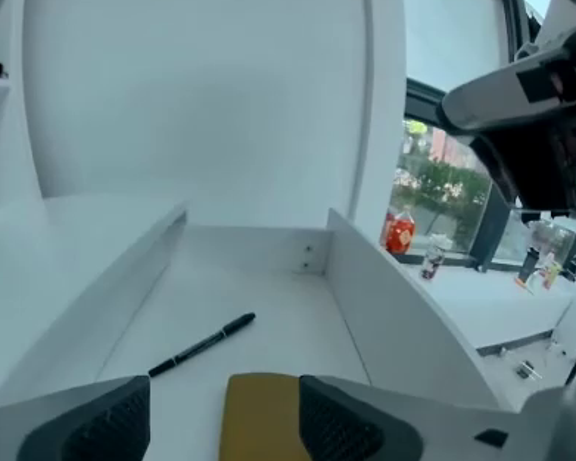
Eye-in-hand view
Do you have the pen in sight? True or false? True.
Quick one: depth of point (290, 156)? 54.3cm.
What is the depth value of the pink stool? Not in the image.
